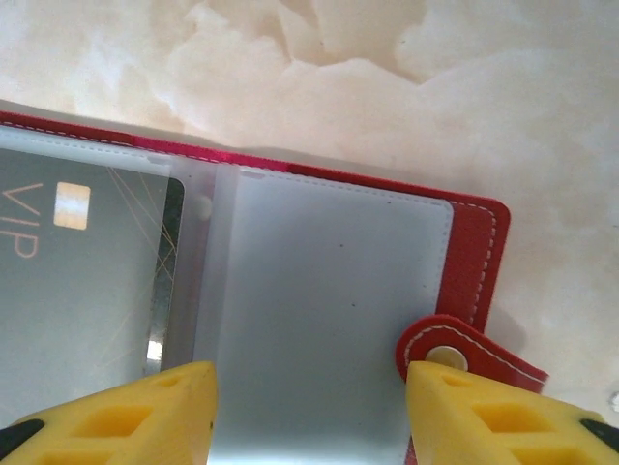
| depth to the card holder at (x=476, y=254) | 9.9 centimetres |
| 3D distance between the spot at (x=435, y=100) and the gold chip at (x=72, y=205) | 9.9 centimetres |
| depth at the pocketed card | 10.0 centimetres |
